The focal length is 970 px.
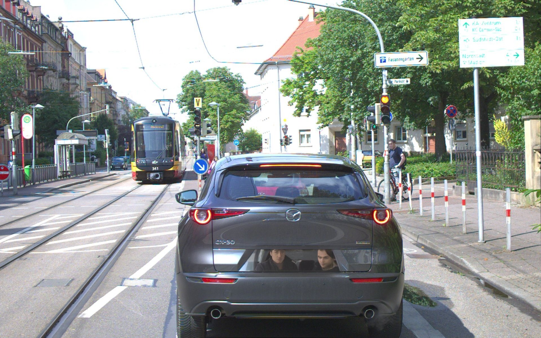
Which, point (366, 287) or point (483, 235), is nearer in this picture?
point (366, 287)

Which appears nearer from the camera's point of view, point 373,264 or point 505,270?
point 373,264

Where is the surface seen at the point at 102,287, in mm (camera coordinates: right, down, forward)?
(-1885, 1377, 10969)

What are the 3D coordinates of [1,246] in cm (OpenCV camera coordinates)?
(-451, 136, 1632)

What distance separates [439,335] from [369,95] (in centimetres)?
3945

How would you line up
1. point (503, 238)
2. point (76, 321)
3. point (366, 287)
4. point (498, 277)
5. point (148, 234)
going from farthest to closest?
point (148, 234), point (503, 238), point (498, 277), point (76, 321), point (366, 287)

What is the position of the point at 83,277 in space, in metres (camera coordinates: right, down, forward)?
(-2.29, 1.37, 11.93)

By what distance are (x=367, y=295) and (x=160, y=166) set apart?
42.1 meters

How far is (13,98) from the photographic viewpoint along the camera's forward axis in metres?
70.1

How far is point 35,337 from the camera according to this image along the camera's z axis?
7982 millimetres

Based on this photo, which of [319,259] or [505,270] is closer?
[319,259]

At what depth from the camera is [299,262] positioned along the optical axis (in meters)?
7.22

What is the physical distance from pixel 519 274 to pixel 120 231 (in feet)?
29.0

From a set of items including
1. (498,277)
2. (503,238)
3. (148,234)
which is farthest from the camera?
(148,234)

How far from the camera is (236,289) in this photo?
7.07 meters

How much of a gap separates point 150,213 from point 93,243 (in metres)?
7.96

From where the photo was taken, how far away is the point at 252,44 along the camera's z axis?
61.6 meters

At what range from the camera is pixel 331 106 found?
248 ft

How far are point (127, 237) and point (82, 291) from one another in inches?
280

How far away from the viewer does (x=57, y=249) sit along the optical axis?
51.6ft

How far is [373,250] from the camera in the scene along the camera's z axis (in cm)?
710

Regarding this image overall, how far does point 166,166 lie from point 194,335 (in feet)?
136

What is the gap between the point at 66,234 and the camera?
18.8m
